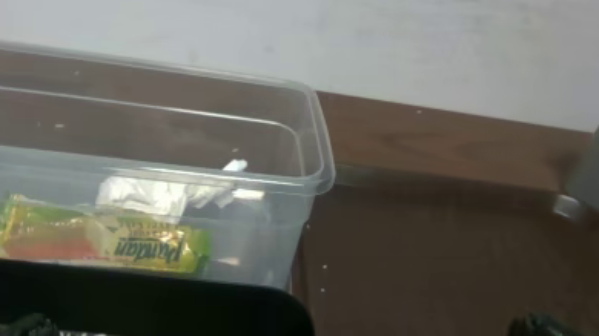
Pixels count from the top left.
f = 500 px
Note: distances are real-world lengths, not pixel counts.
Between pixel (389, 209) and pixel (389, 161), what's the distance?
Roughly 87 mm
Can you measure pixel (486, 112) to pixel (404, 85)?
Roughly 120 mm
Need depth of pixel (486, 112) from the camera.
Roughly 662 mm
quick q: pixel (203, 310) farther from cam than pixel (473, 138)? True or false?
False
